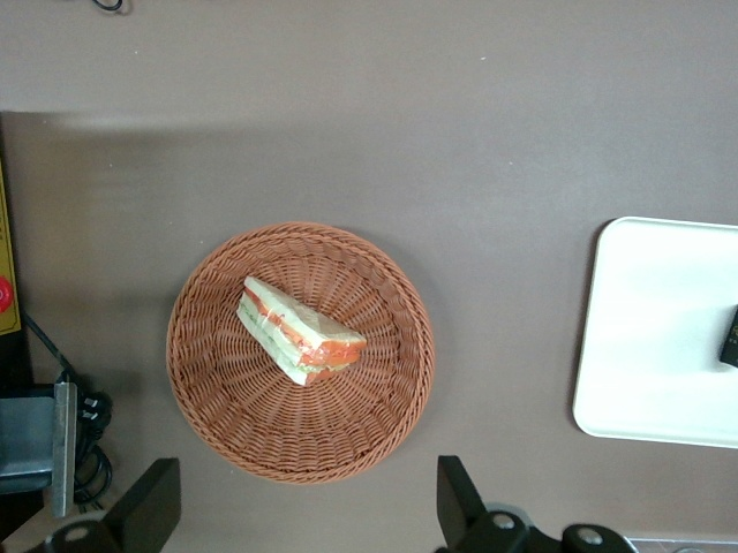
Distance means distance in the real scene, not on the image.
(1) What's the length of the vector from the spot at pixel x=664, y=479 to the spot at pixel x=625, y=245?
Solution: Roughly 29.5 cm
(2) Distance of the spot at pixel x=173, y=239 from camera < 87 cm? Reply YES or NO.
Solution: YES
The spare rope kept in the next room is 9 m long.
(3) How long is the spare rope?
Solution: The spare rope is 9 m long.
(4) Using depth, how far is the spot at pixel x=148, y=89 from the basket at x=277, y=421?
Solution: Roughly 41.5 cm
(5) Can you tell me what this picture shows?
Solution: A sandwich sits in a round brown wicker basket on a grey surface, with a white tray to the right and some cables and equipment to the left.
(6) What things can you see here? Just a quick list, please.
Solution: Wicker basket, sandwich, white tray, black cables, red button, dark gripper parts
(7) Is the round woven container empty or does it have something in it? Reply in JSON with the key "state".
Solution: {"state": "has something in it"}
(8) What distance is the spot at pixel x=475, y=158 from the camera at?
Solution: Roughly 51.6 cm
